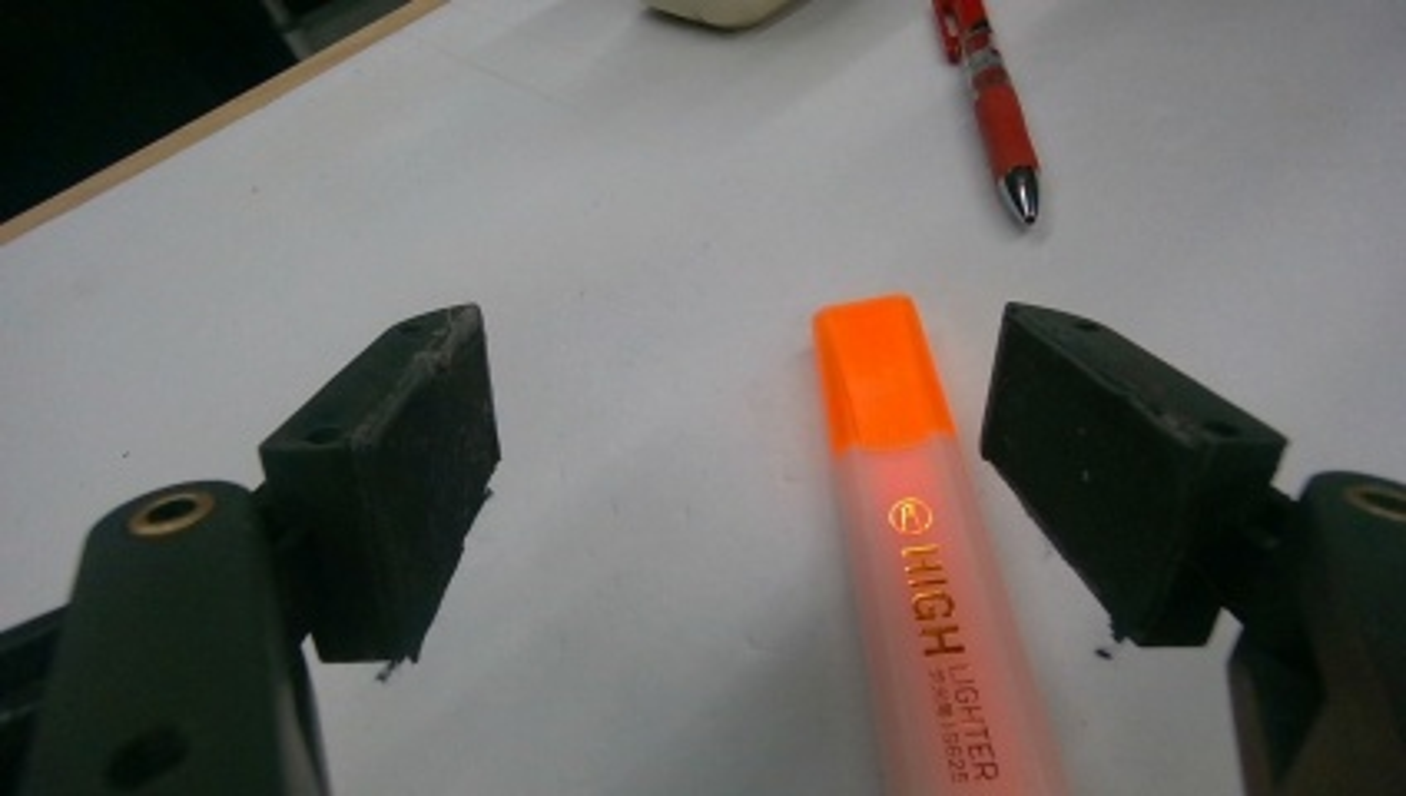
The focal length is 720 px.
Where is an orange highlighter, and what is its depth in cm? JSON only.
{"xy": [959, 711], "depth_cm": 10.3}
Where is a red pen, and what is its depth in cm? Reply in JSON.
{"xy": [969, 38], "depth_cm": 22.7}
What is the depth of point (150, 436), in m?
0.209
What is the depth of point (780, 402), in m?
0.165
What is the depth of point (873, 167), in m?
0.211
